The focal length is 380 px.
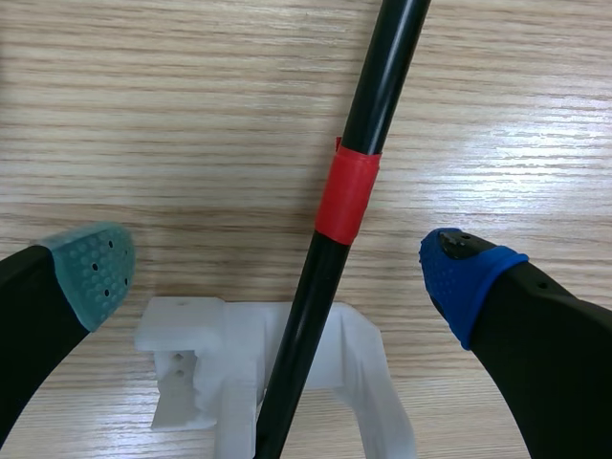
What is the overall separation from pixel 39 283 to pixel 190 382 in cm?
7.9

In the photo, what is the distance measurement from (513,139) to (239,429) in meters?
0.136

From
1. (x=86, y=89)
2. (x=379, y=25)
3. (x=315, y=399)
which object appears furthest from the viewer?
(x=315, y=399)

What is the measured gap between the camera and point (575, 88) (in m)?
0.131

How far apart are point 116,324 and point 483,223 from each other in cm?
15.3

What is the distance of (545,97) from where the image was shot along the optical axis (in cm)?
13.1

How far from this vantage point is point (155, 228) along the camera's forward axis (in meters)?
0.134

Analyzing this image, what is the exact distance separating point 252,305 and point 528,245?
0.385 feet

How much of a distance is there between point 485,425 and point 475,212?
13.3 centimetres

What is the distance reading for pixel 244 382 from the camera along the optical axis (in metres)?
0.123

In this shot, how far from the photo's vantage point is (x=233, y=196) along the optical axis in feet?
0.435

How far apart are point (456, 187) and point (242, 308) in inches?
3.71

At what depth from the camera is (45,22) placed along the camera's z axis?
104 mm

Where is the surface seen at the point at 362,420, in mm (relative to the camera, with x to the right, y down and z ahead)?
(17, 64, 124)

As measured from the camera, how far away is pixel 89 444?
17.5 centimetres

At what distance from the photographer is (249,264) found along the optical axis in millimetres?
145

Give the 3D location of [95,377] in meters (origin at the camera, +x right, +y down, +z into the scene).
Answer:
(-0.093, 0.064, 0.159)

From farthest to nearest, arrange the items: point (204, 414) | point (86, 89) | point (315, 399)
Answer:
point (315, 399), point (204, 414), point (86, 89)

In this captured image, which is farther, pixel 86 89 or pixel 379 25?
pixel 86 89

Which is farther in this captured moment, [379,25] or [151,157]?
[151,157]

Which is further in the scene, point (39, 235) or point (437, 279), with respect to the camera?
point (39, 235)

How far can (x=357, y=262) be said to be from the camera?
15.0 centimetres

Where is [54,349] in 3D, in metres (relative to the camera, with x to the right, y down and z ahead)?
(-0.061, 0.029, 0.087)
